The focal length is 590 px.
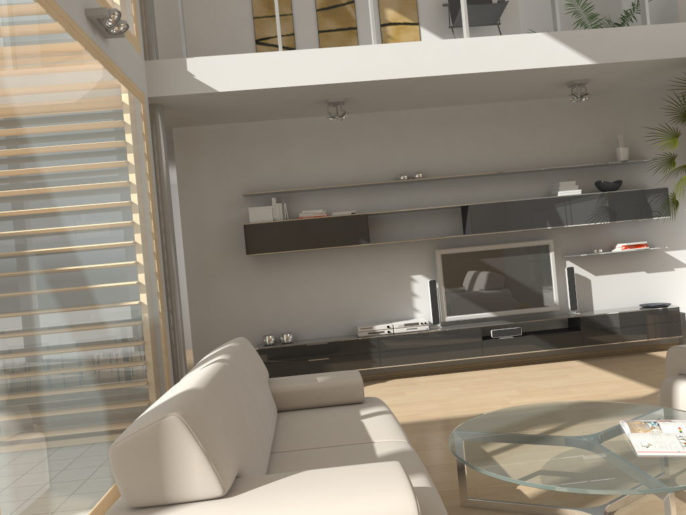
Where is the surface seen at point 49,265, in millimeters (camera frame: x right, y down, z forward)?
(-1349, 39, 2734)

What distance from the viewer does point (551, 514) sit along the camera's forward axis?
2667 mm

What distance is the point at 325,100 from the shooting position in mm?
5451

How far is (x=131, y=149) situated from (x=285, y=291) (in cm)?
228

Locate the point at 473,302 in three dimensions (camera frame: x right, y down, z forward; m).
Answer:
(1.32, 0.45, 6.03)

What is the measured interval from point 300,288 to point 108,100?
2.78 metres

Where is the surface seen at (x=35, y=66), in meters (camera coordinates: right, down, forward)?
(-1.44, -0.90, 2.78)

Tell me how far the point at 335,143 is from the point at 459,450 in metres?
4.07

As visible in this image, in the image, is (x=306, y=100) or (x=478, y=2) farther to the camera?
(x=478, y=2)

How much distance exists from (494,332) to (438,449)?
2.37 meters

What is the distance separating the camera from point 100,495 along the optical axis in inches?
122

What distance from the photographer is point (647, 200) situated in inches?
234

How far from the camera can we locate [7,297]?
7.62ft

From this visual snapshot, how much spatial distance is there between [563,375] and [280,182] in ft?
10.7

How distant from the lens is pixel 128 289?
3.89 meters

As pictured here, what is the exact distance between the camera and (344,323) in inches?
238

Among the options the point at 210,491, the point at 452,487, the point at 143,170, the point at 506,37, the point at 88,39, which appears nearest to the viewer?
the point at 210,491

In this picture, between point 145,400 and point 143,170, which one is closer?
point 145,400

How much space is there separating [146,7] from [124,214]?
2153mm

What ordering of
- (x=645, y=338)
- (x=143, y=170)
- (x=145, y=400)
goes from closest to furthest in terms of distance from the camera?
1. (x=145, y=400)
2. (x=143, y=170)
3. (x=645, y=338)

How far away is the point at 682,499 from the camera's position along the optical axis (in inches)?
107

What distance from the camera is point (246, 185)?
6.00 metres

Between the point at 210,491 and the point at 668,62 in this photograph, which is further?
the point at 668,62
